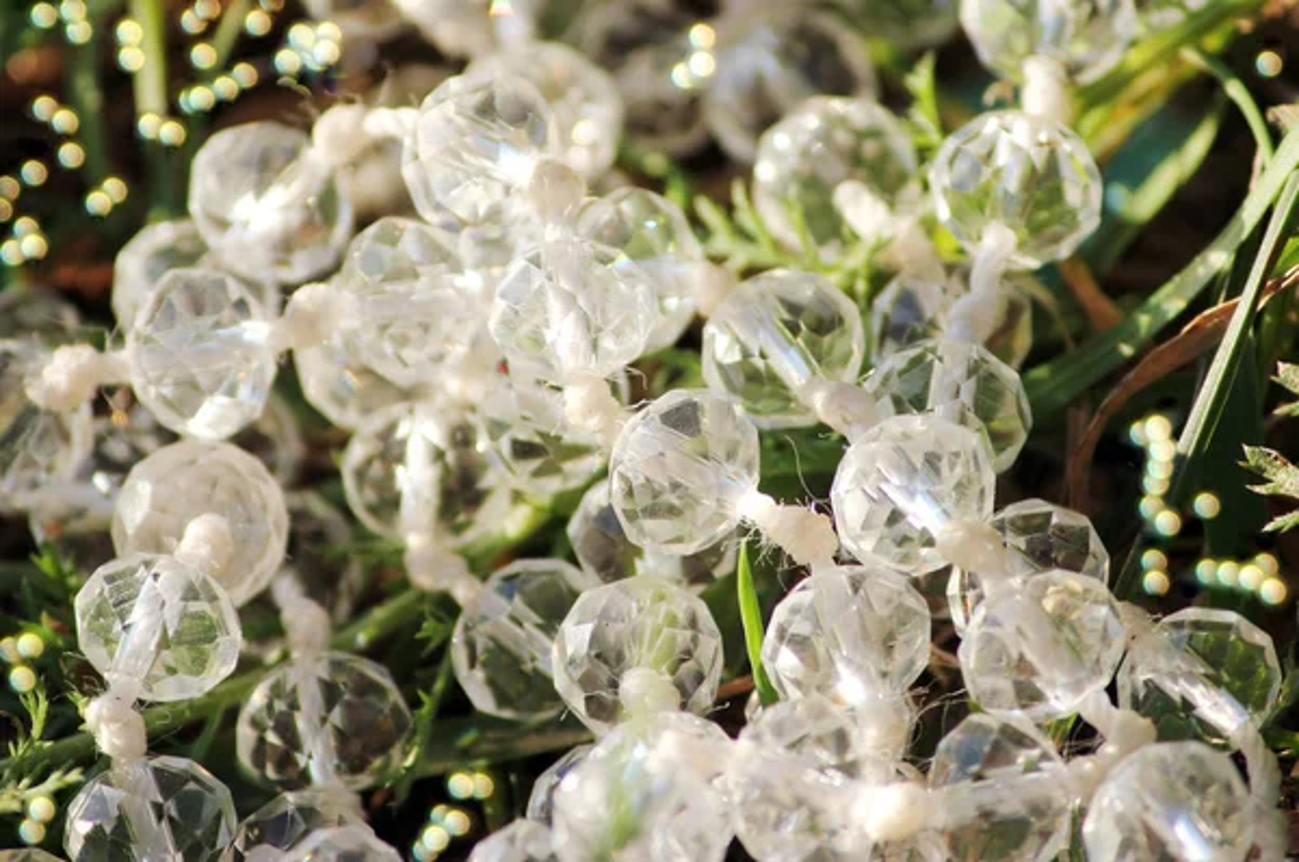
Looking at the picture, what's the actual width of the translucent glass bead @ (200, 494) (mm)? 11
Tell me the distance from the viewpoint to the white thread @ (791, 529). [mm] 142
